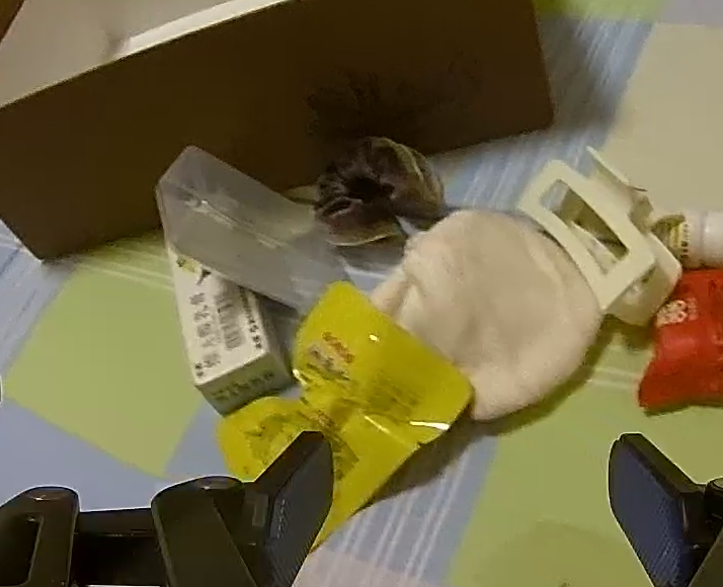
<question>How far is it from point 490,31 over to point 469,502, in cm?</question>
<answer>21.2 cm</answer>
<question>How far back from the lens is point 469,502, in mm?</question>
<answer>283 mm</answer>
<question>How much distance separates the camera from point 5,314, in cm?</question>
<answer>44.9 cm</answer>
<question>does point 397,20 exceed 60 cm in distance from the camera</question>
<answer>nope</answer>
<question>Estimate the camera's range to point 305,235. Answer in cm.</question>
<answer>37.7 cm</answer>
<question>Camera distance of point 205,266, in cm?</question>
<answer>33.7 cm</answer>
